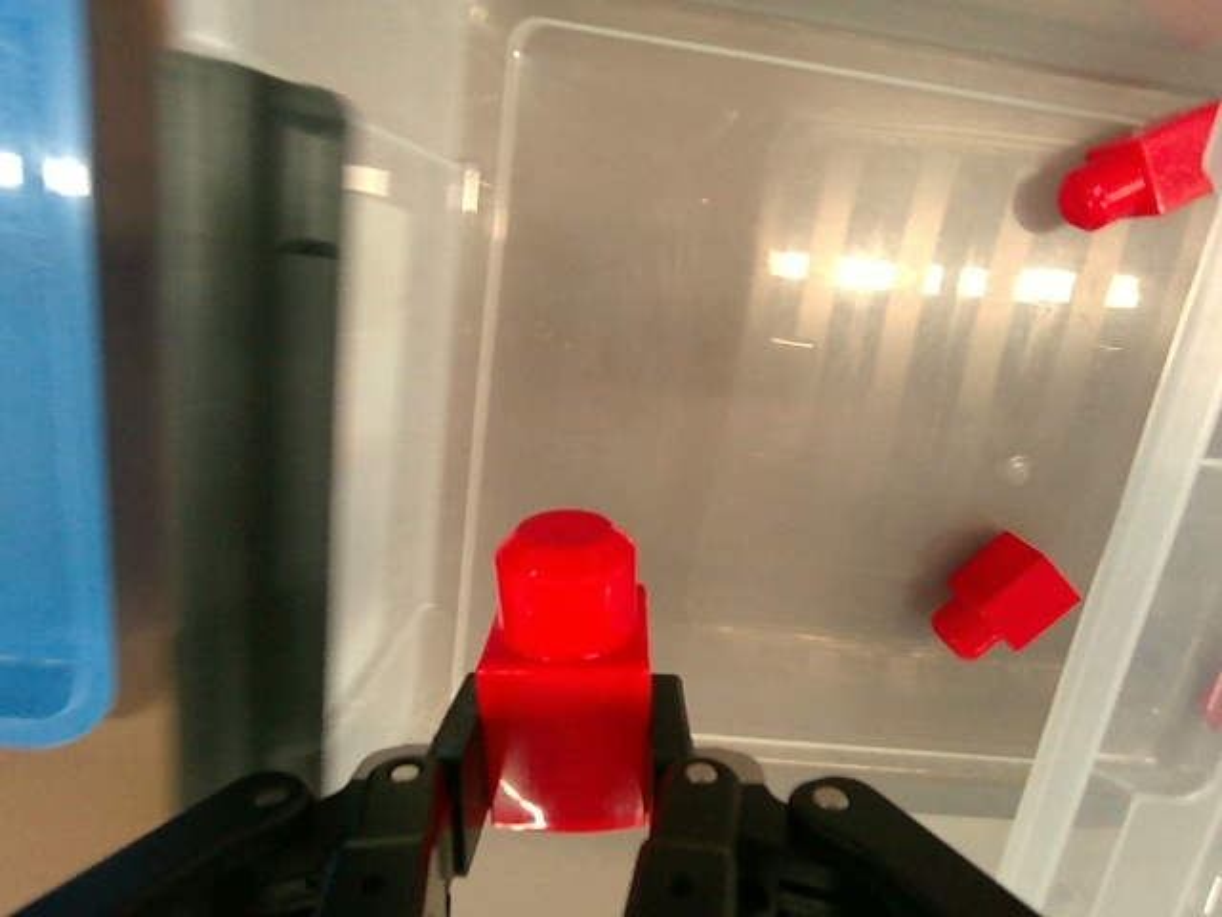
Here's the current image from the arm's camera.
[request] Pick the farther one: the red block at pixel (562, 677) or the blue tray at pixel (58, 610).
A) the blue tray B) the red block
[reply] A
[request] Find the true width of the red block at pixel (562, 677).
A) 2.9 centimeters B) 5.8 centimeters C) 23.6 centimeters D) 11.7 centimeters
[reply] A
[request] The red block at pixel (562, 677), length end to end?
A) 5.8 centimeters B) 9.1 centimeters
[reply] A
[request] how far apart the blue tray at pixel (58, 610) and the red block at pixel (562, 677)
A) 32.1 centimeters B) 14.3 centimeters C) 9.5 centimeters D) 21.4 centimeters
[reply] A
